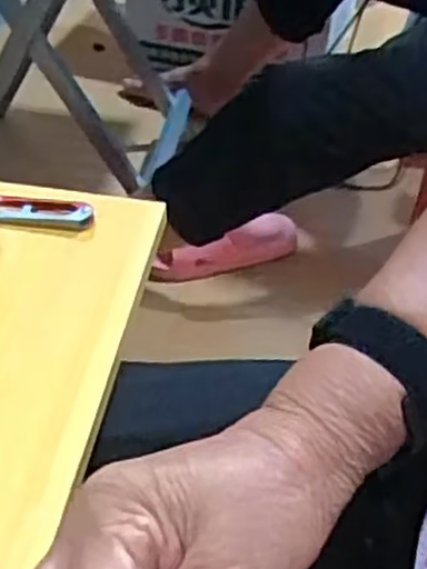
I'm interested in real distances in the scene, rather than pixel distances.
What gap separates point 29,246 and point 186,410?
14.0cm

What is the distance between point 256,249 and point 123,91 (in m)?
0.49

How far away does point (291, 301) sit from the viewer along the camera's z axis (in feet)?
3.84

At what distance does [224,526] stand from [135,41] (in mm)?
1373

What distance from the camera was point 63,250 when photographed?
1.589 feet

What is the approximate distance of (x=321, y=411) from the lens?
0.30m

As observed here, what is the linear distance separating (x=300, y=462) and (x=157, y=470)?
0.05m

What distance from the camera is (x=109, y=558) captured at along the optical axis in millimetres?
258

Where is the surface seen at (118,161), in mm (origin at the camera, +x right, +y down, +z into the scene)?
(-133, -173, 1175)

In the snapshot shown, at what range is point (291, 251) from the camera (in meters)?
1.21

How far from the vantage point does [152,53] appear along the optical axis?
1.57m

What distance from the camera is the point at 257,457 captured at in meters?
0.29

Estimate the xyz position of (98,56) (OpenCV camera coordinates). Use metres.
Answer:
(-0.227, -0.451, 1.650)

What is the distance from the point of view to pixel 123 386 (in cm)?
43.0

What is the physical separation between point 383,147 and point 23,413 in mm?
664

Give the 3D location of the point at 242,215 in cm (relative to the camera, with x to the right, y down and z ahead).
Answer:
(3.5, -8.3, 99.3)

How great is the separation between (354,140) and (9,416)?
638mm

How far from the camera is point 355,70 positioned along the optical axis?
0.92 m
